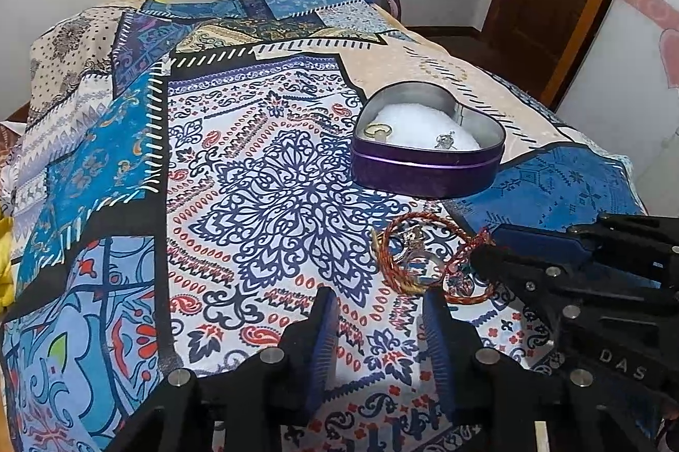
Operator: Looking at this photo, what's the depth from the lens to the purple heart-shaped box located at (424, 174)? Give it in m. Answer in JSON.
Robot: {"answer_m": 0.181}
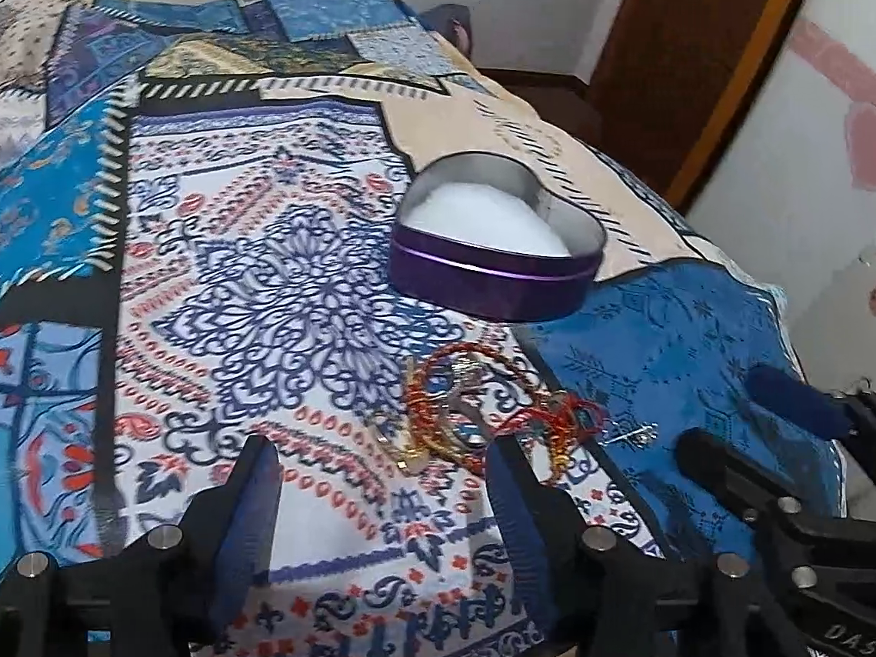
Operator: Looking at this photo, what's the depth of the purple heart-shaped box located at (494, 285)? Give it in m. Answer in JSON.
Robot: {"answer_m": 0.191}
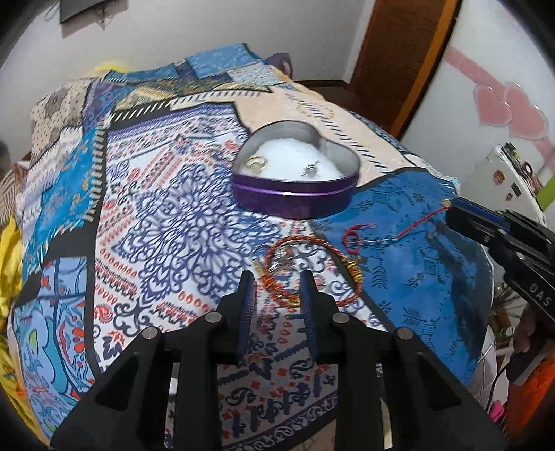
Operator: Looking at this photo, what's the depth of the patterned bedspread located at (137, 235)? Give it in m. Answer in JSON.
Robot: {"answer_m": 0.134}
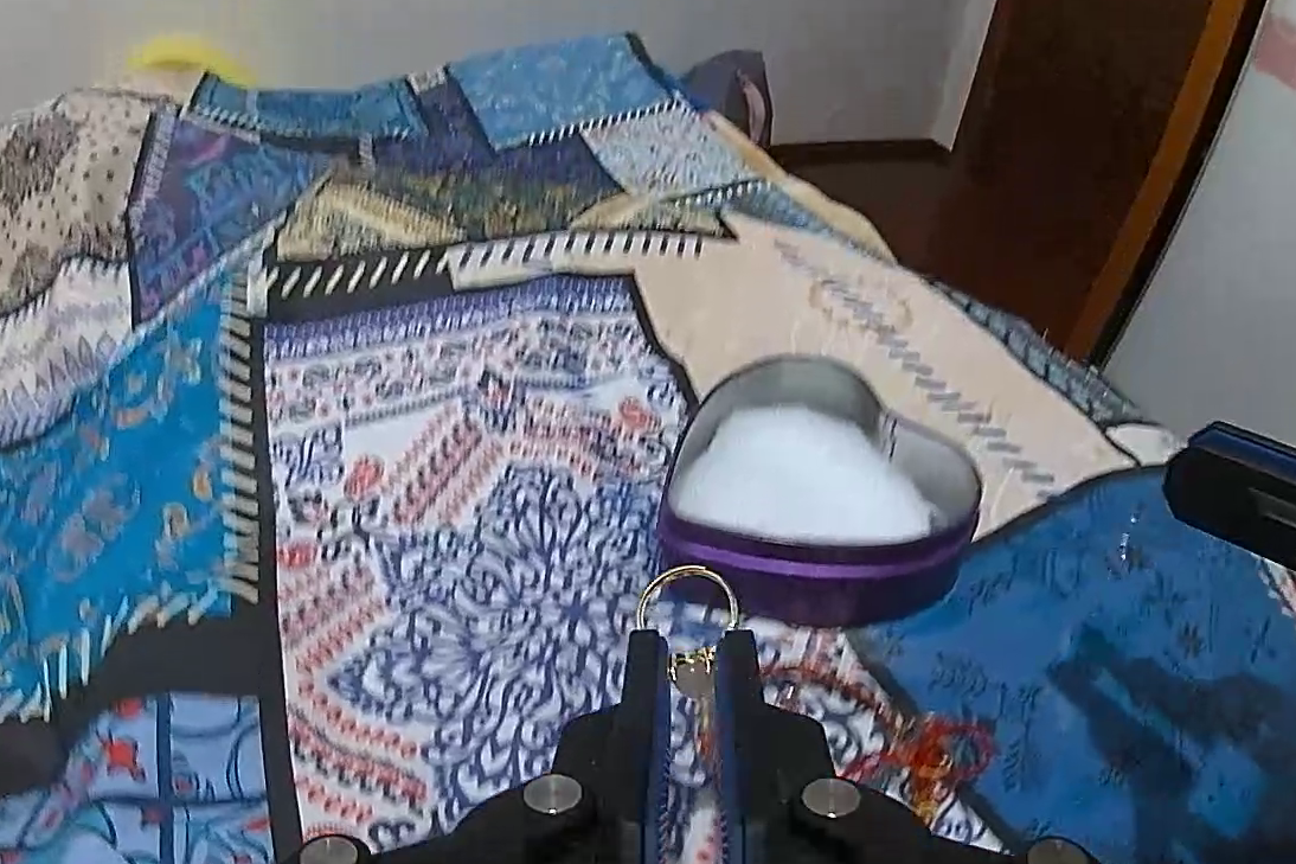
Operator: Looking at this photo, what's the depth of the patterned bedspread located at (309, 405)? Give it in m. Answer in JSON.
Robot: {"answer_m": 0.247}
